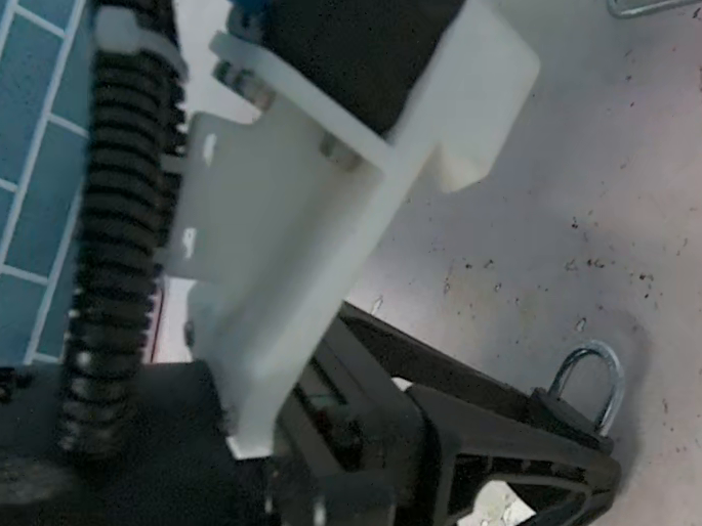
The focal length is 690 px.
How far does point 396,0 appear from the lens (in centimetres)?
12.8

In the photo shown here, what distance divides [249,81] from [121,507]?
2.75 inches

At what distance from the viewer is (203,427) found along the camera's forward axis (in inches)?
5.34

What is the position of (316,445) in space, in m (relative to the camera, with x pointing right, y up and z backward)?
(-0.005, -0.030, -0.121)

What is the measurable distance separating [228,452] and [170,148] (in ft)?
0.17

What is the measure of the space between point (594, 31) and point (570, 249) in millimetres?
79

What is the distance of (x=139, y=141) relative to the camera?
4.48 inches

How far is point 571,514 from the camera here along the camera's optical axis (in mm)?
174

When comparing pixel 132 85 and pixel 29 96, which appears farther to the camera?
pixel 29 96

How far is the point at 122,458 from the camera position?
4.99 inches

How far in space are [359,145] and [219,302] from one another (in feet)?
0.13

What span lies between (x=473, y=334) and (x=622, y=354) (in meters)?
0.07

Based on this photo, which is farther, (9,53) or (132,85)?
(9,53)

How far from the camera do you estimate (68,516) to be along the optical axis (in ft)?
0.40

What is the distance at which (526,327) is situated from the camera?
24.0cm

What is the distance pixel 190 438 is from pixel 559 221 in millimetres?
156

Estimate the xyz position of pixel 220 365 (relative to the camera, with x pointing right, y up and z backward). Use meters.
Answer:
(-0.024, -0.020, -0.142)

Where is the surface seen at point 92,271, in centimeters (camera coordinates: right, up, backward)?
(-3.4, -0.3, -10.8)

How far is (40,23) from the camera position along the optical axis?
68.0cm

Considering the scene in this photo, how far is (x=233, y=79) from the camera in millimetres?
129
